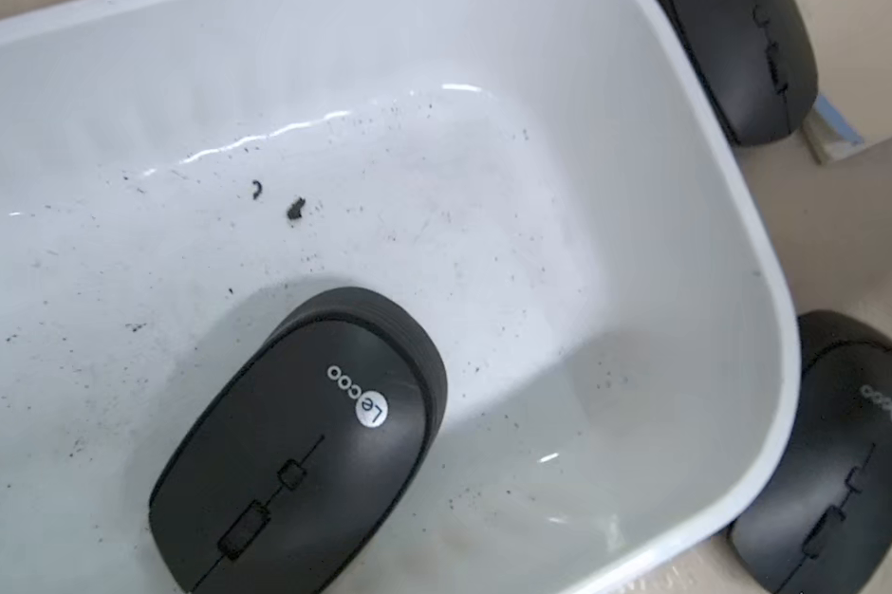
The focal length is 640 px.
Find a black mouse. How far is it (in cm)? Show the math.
Location: (289, 472)
Endpoints: (223, 389), (380, 525)
Size in the image = sqrt((380 - 223)**2 + (525 - 389)**2) = 208 px
Real size ~ 5.6 cm
Depth = focal length * real size / size in the image = 640 * 5.6 / 208 = 17.2 cm
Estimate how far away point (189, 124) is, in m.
0.21
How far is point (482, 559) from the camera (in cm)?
20.3
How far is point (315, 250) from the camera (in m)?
0.21
